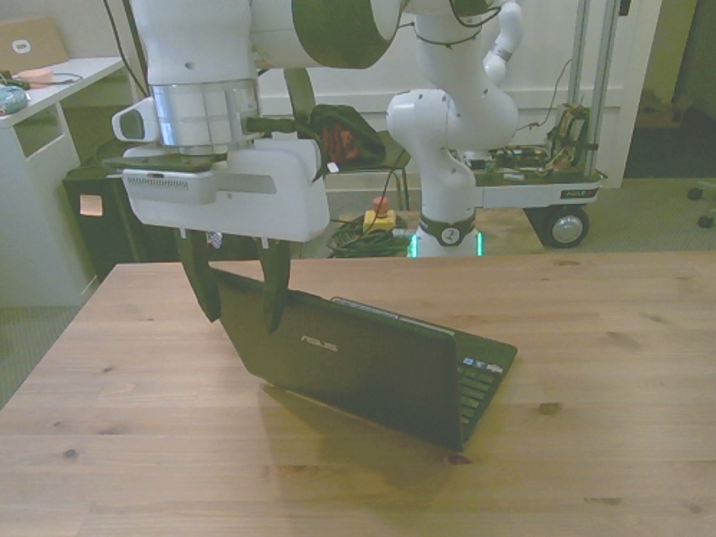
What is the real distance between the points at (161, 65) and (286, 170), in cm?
11.7
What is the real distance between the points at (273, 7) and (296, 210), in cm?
16.0
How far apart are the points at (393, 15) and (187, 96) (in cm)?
17.6
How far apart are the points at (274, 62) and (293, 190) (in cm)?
13.7
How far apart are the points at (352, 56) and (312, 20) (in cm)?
4.1
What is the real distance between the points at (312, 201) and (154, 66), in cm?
15.2
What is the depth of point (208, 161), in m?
0.448
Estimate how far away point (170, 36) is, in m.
0.402
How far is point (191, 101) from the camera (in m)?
0.417
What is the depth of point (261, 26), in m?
0.454
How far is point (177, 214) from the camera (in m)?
0.500
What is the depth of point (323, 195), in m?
0.456
